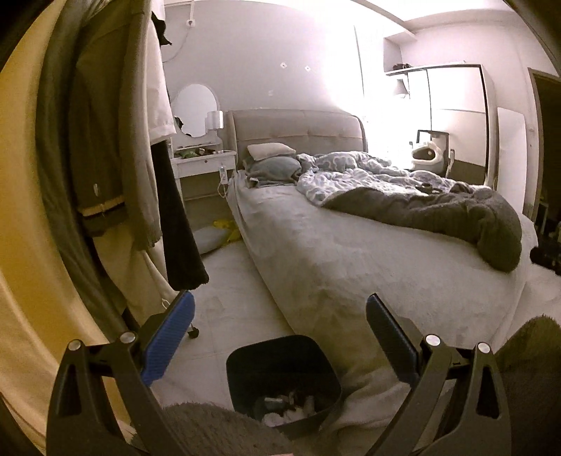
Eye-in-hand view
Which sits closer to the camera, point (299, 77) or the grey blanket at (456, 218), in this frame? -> The grey blanket at (456, 218)
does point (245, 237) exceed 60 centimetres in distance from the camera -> Yes
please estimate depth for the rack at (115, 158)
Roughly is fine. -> Approx. 32 centimetres
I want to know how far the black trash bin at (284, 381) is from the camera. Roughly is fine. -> Approx. 51 centimetres
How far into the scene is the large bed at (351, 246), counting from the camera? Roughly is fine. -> Approx. 57 centimetres
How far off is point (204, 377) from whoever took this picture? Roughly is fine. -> Approx. 61 centimetres
